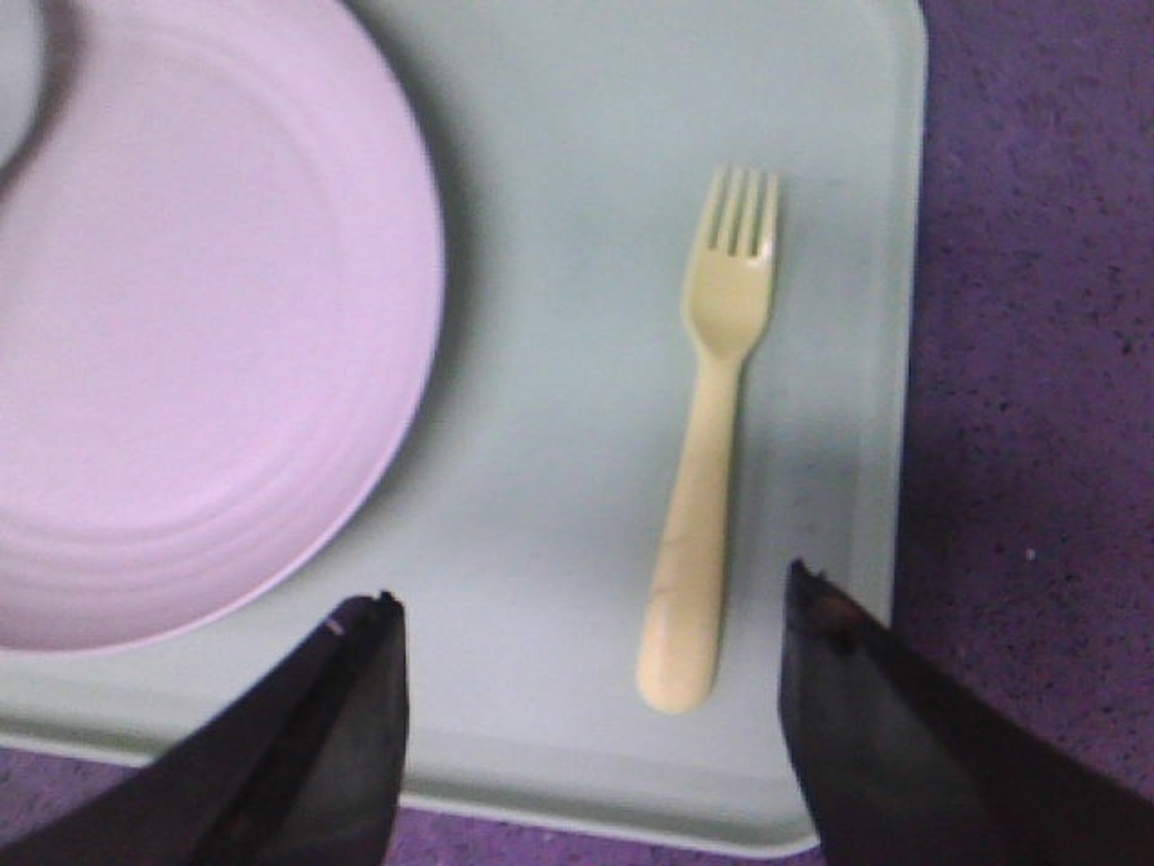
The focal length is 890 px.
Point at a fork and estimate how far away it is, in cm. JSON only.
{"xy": [713, 469], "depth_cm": 26.8}
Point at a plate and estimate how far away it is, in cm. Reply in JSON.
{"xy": [183, 325], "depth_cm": 28.6}
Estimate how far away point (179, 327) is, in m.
0.286
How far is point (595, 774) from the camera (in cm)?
26.2
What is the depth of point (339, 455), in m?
0.276
